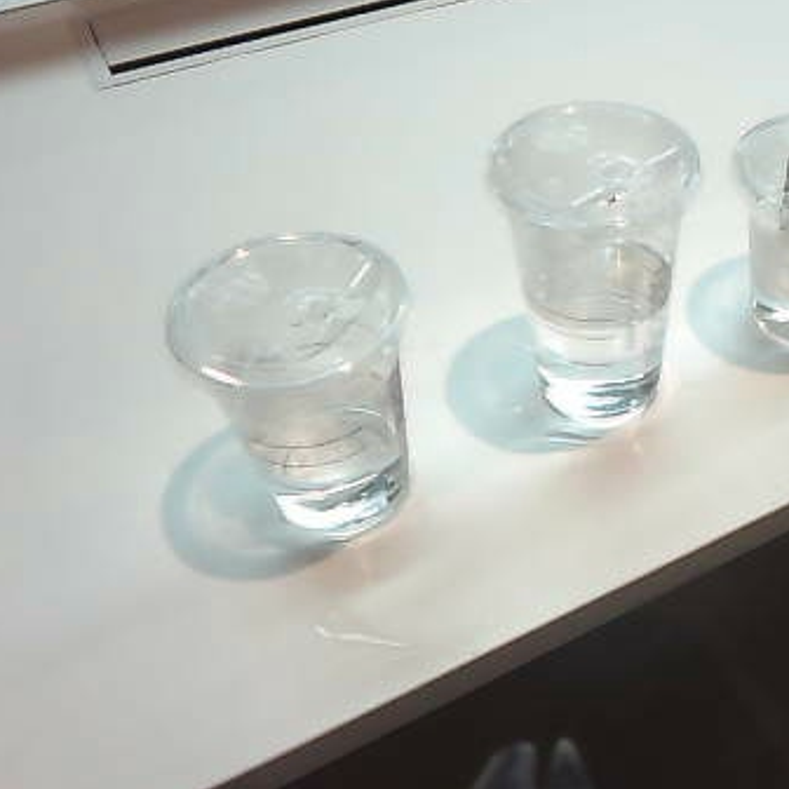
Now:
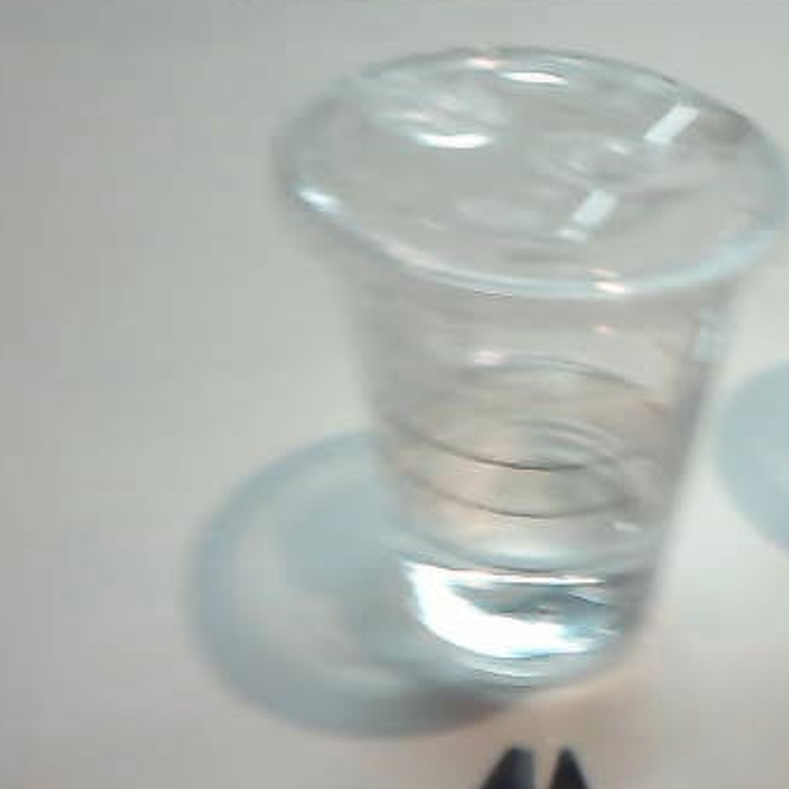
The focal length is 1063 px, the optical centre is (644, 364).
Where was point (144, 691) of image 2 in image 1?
[156, 576]
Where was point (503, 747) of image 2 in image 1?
[336, 569]
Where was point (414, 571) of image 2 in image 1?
[279, 499]
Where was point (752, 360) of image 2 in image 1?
[471, 326]
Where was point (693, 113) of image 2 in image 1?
[353, 261]
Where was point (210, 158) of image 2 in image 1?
[107, 247]
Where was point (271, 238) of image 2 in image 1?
[161, 301]
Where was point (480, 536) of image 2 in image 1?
[296, 476]
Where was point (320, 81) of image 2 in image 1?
[168, 163]
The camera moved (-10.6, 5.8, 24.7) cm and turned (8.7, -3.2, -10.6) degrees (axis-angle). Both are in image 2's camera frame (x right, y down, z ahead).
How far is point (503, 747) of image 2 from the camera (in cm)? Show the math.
Match in image 1: (336, 569)
Lens distortion: small
Without the rotation = (336, 569) rotated by (-8.7, 3.2, 10.6) degrees = (341, 680)
Parallax in x = 341 - 503 = -162 px
Pixels from centre = 341 - 644 = -303 px
Depth = (focal length * move right - pixels from centre * move ahead) / parallax = (1063 * (-10.6) - (-303) * 24.7) / (-162) = (-11267.8 - (-7484.1)) / (-162) = -3783.7 / (-162) = 23.4 cm
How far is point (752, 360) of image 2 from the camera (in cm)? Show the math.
Match in image 1: (471, 326)
Lens distortion: small
Without the rotation = (471, 326) rotated by (-8.7, 3.2, 10.6) degrees = (526, 461)
Parallax in x = 526 - 752 = -226 px
Pixels from centre = 526 - 644 = -118 px
Depth = (focal length * move right - pixels from centre * move ahead) / parallax = (1063 * (-10.6) - (-118) * 24.7) / (-226) = (-11267.8 - (-2914.6)) / (-226) = -8353.2 / (-226) = 37.0 cm
